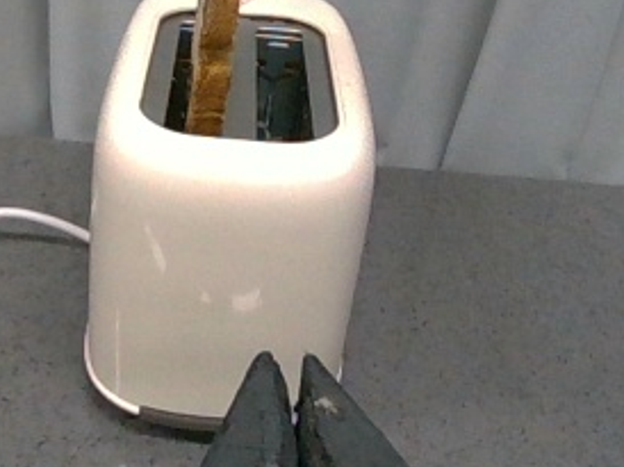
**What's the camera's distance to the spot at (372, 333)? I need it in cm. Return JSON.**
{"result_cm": 55.4}

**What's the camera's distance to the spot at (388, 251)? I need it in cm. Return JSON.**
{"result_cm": 62.8}

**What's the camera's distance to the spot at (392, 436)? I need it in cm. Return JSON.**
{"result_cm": 48.8}

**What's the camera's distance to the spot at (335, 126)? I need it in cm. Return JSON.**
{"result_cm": 41.4}

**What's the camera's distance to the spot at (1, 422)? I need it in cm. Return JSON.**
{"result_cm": 45.1}

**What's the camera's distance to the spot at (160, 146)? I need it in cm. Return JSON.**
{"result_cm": 37.9}

